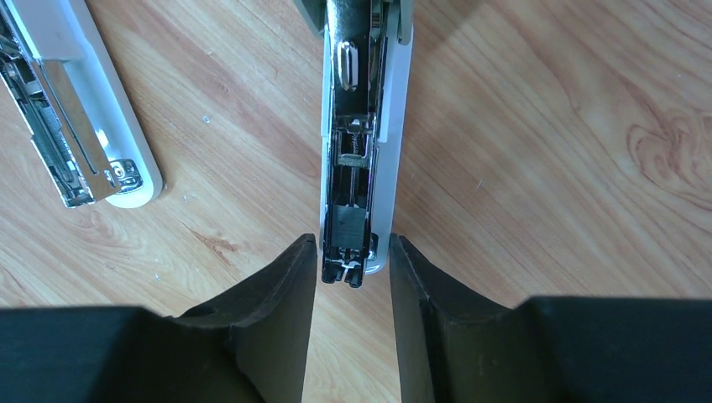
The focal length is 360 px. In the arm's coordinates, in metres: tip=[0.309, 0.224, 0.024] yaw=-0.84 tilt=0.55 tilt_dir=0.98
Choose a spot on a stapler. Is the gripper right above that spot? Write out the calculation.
Stapler: pixel (60, 77)
Spot straight below the gripper: (337, 243)
Offset right in the image ≈ -0.099 m
Offset up in the image ≈ 0.066 m
Image right, in the arm's axes = (cos(yaw), sin(yaw)) = (cos(-0.84), sin(-0.84)) = (0.667, -0.745)
Image up, in the arm's axes = (-sin(yaw), cos(yaw)) = (0.745, 0.667)
Move = offset right · image right + offset up · image up = -0.099 · (0.667, -0.745) + 0.066 · (0.745, 0.667) = (-0.017, 0.118) m
Target = tip + move = (0.309, 0.224) + (-0.017, 0.118) = (0.292, 0.342) m
Distance to move = √((-0.017)² + 0.118²) = 0.119 m
Lined up (within 0.02 m)? 0.119 ≥ 0.02, so no
